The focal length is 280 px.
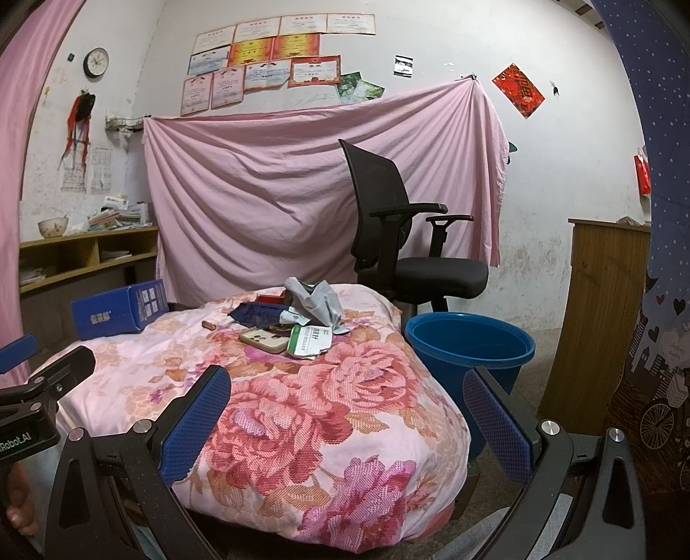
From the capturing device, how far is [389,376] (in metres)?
0.265

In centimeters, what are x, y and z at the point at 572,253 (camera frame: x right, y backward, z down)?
(72.5, -66.1, -9.1)

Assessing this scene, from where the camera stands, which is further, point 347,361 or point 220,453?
point 347,361

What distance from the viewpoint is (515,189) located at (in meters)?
1.326

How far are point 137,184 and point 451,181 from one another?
1.777 metres

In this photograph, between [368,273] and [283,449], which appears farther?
[368,273]

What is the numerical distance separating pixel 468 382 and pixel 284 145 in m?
1.360

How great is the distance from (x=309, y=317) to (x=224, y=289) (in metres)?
1.059

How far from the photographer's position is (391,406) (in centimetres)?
21.7

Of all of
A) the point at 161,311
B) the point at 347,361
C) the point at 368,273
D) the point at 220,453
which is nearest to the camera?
the point at 220,453

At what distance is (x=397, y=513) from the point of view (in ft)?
0.442

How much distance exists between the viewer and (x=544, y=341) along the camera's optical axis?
1.371 m

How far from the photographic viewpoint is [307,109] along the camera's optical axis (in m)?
1.158

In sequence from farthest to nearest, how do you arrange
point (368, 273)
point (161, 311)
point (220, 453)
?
point (368, 273) > point (161, 311) > point (220, 453)

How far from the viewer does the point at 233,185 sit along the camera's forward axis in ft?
4.010

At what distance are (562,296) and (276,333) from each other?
191.7cm

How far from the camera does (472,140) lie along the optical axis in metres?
1.223

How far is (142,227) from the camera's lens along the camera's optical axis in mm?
1055

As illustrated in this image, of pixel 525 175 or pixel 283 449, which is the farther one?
pixel 525 175

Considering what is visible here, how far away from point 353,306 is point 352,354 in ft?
0.569

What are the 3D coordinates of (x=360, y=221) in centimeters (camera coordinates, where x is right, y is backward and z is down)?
(5.3, -91.0, -19.6)

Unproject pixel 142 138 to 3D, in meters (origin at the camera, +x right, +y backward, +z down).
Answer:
(-1.113, -1.079, -0.791)

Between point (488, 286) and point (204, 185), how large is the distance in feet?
5.302
